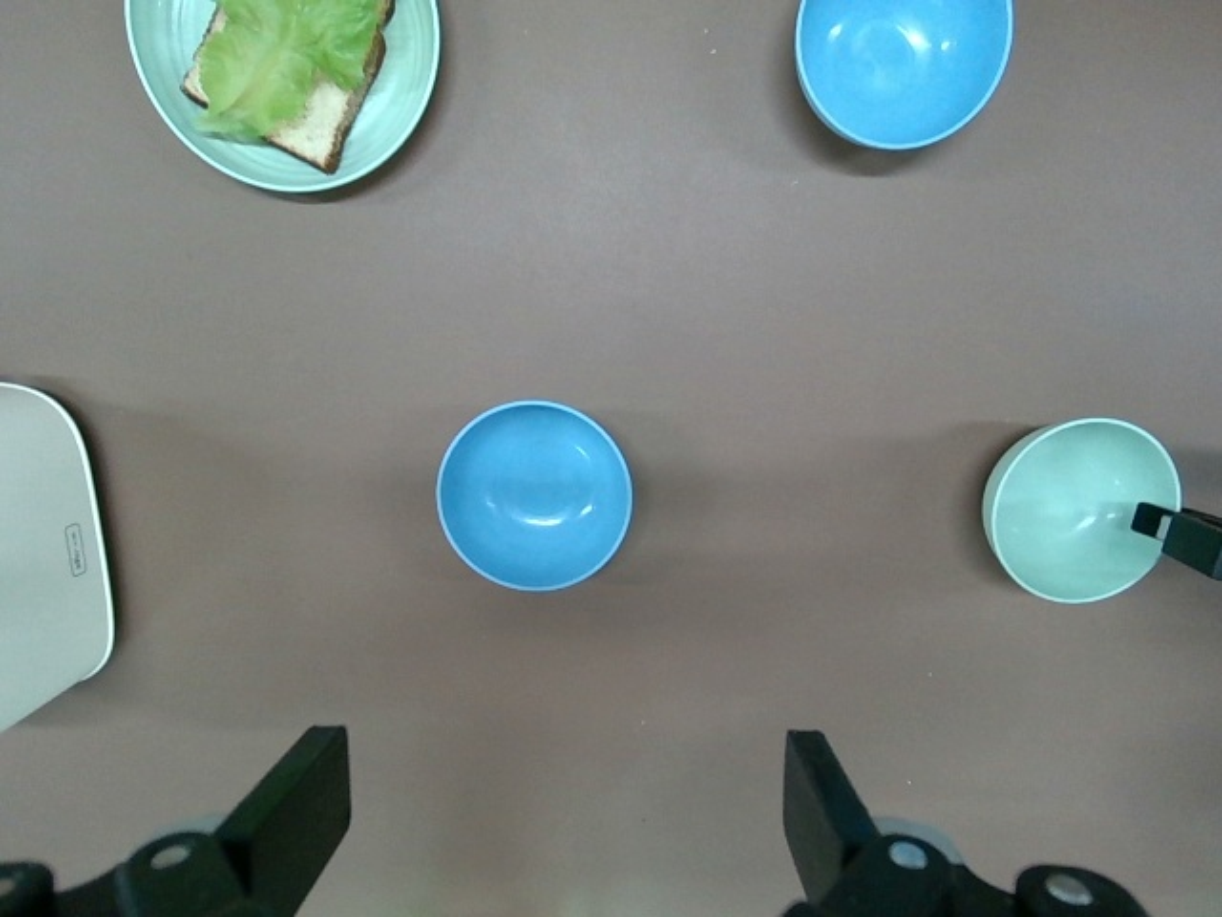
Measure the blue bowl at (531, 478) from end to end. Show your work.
Actual size ≈ 13.5 cm
Edges: (438, 495), (631, 495)
Size in the image = 631 − 438 = 193 px
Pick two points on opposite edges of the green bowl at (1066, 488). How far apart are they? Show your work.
Actual size ≈ 13.2 cm
Edges: (1062, 425), (1105, 596)
Size in the image = √((1105 − 1062)² + (596 − 425)²) = 176 px
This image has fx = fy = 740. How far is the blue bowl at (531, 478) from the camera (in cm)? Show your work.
Depth = focal length × actual size ÷ size in the image = 740 × 13.5 ÷ 193 = 51.8 cm
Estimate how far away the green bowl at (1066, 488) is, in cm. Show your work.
Depth = focal length × actual size ÷ size in the image = 740 × 13.2 ÷ 176 = 55.5 cm
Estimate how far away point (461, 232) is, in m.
0.518
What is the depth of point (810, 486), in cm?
56.1
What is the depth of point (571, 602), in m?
0.578
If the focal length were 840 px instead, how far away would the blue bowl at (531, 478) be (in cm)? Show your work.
Depth = focal length × actual size ÷ size in the image = 840 × 13.5 ÷ 193 = 58.8 cm
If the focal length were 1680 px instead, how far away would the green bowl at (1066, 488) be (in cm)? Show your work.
Depth = focal length × actual size ÷ size in the image = 1680 × 13.2 ÷ 176 = 126.0 cm
